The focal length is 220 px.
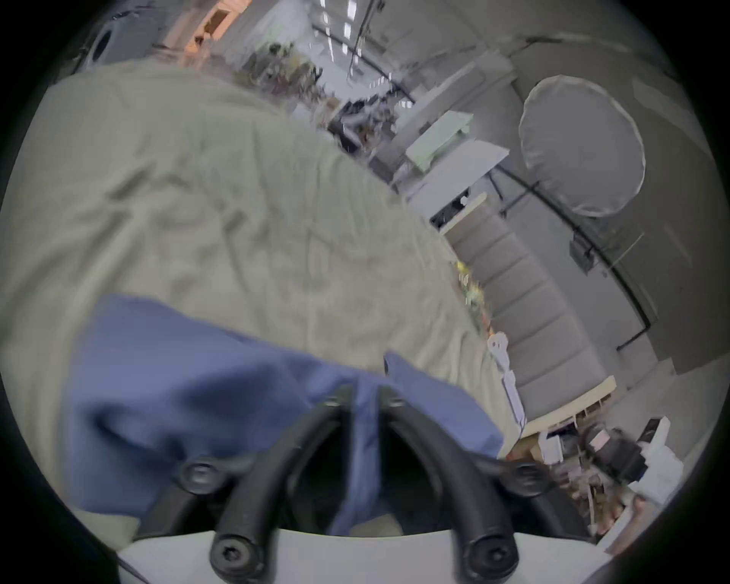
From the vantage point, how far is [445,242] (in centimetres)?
121.8

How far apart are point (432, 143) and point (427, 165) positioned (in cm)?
47.1

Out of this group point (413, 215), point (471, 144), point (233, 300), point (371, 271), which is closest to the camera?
point (233, 300)

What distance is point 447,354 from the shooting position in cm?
41.0

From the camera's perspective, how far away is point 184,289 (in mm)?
132

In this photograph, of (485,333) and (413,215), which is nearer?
(485,333)

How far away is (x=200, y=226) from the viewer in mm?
169

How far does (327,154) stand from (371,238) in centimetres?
46.5

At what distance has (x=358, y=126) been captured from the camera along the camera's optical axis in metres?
3.230

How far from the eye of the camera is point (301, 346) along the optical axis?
0.190m

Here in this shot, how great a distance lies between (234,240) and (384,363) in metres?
0.223

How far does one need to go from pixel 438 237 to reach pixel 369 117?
3258 millimetres

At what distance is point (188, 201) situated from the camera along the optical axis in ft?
0.549

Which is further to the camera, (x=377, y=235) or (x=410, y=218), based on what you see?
(x=410, y=218)

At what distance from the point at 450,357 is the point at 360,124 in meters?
4.218

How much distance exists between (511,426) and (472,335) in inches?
12.57

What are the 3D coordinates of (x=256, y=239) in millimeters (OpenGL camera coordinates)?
(-122, 60, -219)

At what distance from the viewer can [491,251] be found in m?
0.959

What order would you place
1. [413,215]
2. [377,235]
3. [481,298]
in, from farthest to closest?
[413,215], [481,298], [377,235]

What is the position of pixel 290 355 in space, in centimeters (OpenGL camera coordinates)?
(-5.8, -4.9, -15.8)

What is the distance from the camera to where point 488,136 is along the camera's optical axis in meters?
4.809

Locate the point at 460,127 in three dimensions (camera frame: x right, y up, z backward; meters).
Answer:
(1.693, 2.947, -2.886)

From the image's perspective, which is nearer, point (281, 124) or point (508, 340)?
point (281, 124)
